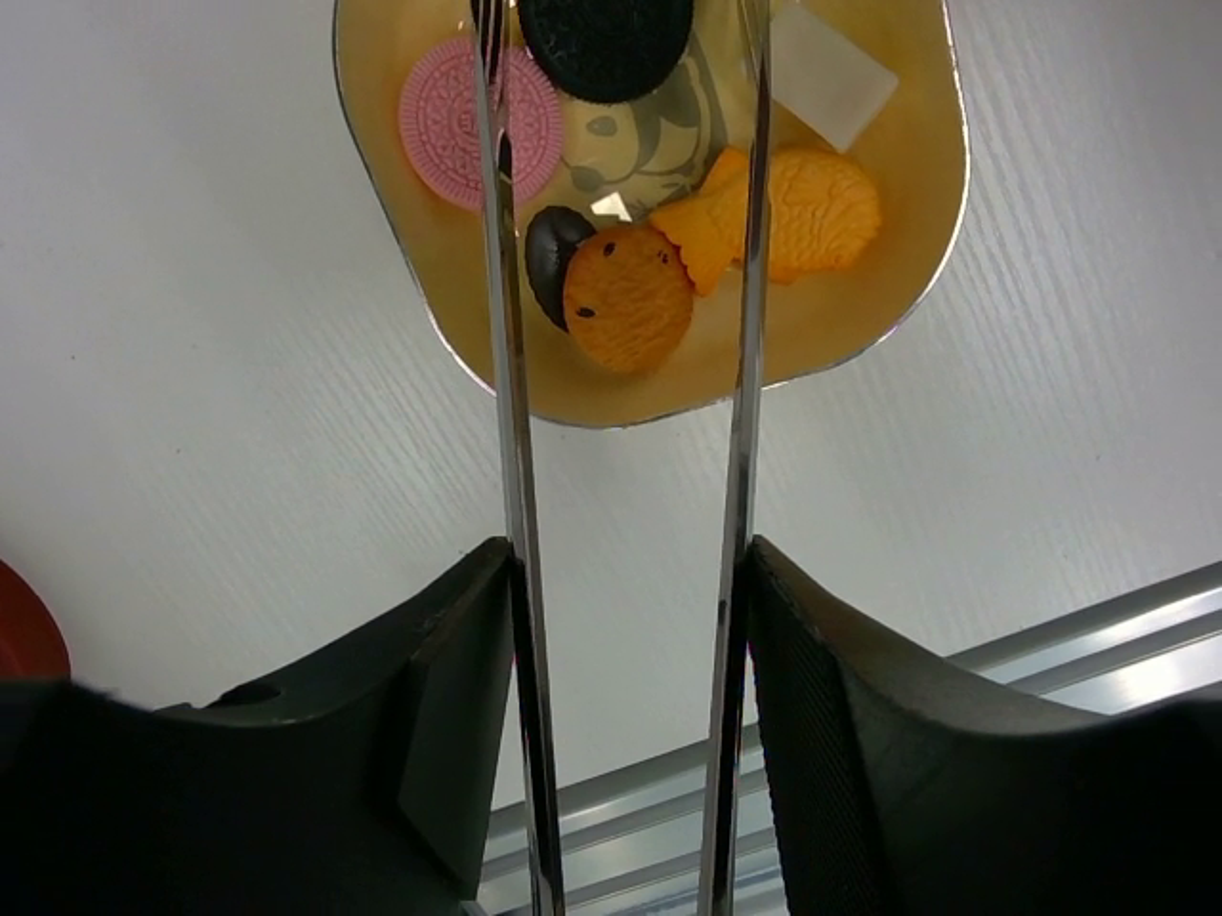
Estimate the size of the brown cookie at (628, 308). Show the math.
Actual span ≈ 4.0 cm
Edges: (622, 225), (633, 370)
Apparent span = √((633 − 622)² + (370 − 225)²) = 145 px
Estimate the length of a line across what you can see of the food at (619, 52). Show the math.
Actual span ≈ 4.0 cm
Edges: (531, 52), (682, 52)
Apparent span = 682 − 531 = 151 px
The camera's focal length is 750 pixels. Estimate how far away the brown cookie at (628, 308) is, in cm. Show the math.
Depth = focal length × actual span ÷ apparent span = 750 × 4.0 ÷ 145 = 20.7 cm
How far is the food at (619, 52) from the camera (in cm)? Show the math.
Depth = focal length × actual span ÷ apparent span = 750 × 4.0 ÷ 151 = 19.9 cm
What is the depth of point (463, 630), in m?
0.102
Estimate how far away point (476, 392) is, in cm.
24.6
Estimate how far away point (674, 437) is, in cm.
24.7
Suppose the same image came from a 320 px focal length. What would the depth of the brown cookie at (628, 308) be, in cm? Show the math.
Depth = focal length × actual span ÷ apparent span = 320 × 4.0 ÷ 145 = 8.8 cm
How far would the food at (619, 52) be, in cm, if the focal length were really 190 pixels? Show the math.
Depth = focal length × actual span ÷ apparent span = 190 × 4.0 ÷ 151 = 5.0 cm
